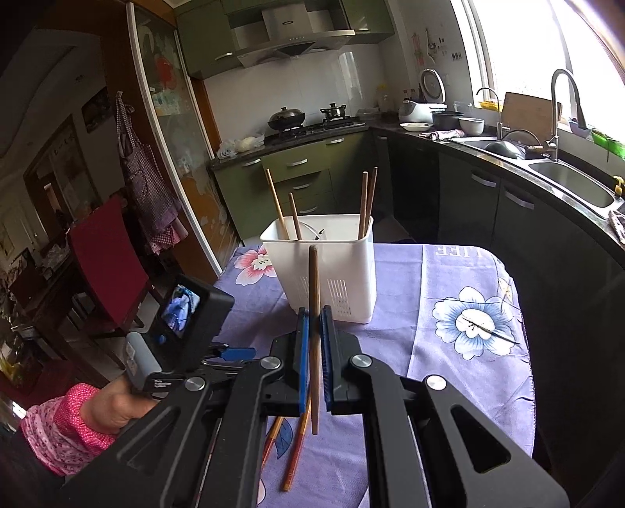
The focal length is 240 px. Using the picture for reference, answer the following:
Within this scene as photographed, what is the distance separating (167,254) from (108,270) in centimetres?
115.5

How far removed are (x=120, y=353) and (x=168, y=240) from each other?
41.57 inches

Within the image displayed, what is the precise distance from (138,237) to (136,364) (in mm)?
2276

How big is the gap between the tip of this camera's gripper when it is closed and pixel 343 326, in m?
0.248

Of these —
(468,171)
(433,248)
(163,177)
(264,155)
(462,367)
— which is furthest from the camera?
(264,155)

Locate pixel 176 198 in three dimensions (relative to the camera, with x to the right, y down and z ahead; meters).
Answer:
(-0.788, -0.352, 1.232)

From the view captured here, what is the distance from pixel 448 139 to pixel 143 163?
157.8 cm

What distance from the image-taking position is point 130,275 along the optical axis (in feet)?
3.627

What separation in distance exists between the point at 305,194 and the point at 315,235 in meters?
1.625

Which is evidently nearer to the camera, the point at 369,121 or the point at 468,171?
the point at 468,171

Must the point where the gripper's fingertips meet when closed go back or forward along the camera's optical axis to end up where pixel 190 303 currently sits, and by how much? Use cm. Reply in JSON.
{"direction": "forward", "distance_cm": 6.9}

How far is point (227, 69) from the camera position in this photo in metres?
1.609

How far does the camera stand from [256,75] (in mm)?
1716

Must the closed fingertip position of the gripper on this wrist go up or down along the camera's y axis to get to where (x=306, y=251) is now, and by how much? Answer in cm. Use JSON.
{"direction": "up", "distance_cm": 4.4}

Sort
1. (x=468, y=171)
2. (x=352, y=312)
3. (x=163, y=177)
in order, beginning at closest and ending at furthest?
(x=352, y=312)
(x=468, y=171)
(x=163, y=177)

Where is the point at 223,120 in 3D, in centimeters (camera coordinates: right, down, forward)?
(-83.0, -130.5, 191.1)

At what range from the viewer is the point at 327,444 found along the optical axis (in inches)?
8.68

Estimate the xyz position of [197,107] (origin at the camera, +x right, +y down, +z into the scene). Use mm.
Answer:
(-935, -1246, 1549)

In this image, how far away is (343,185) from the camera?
6.169ft

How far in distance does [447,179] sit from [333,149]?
3.283 ft

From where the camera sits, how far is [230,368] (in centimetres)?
21.7

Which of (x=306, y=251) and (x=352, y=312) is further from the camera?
(x=352, y=312)

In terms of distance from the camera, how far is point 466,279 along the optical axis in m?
0.365

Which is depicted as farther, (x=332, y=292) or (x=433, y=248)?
(x=433, y=248)

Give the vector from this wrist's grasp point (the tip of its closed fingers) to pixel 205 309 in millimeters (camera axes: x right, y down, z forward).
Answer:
(-90, 7, 58)

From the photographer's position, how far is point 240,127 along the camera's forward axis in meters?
1.975

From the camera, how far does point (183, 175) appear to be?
4.193 ft
